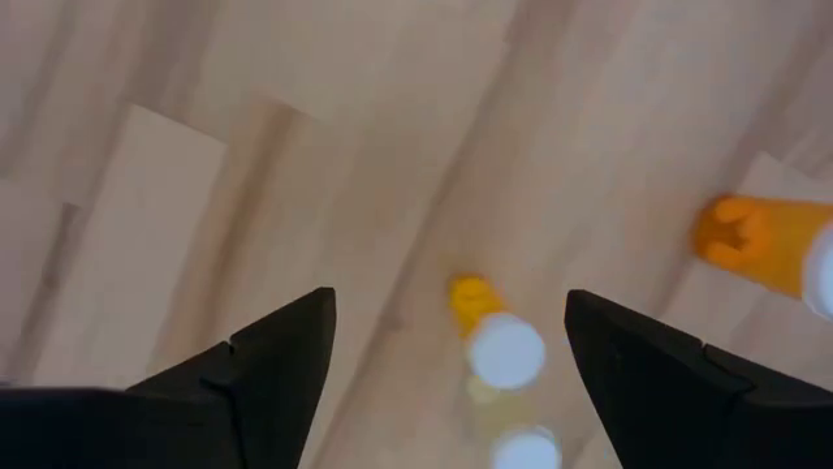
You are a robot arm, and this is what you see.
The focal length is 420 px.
1. The round white cap at 508,349 is on the left or the right of the end effector? Format: JSON
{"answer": "right"}
2. Find how much the round white cap at 508,349 is above or below the end effector axis, per the wrist camera. Answer in inches. Format: JSON Positive means down.
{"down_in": 1.2}
3. find the forward offset of the round white cap at 508,349 from the fingertips along the gripper's axis
Answer in inches. Format: JSON
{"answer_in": 1.1}
